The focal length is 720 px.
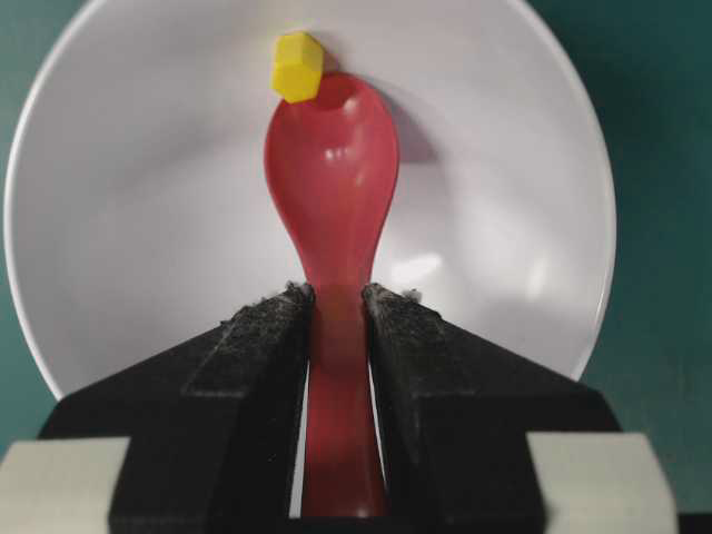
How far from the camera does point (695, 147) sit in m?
0.24

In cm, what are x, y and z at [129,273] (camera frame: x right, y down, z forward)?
(-6.9, -0.1, 22.5)

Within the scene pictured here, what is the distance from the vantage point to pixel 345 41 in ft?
0.72

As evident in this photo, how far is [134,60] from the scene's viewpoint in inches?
8.36

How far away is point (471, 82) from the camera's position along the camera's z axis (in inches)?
8.64

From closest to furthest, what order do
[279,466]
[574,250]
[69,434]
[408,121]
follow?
[69,434]
[279,466]
[574,250]
[408,121]

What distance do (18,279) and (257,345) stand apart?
0.371ft

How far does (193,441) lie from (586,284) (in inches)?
5.44

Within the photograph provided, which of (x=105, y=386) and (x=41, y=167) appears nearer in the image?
(x=105, y=386)

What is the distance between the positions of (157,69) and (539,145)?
0.379 ft

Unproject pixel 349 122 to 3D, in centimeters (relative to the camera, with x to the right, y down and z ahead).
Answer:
(-0.1, -4.3, 20.2)

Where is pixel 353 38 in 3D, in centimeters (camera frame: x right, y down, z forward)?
(0.0, -7.2, 21.7)

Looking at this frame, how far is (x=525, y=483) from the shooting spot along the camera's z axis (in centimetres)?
7.5

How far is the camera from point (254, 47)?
22.3 centimetres

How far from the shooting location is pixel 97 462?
3.00 inches

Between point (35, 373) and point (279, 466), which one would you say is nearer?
point (279, 466)

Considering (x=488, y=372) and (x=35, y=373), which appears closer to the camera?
(x=488, y=372)

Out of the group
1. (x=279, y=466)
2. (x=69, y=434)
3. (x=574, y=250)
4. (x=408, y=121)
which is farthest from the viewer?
(x=408, y=121)

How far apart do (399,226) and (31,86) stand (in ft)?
0.47

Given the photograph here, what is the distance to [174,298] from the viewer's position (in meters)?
0.23

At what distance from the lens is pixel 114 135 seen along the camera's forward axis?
0.22 m

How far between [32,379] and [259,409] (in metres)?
0.21
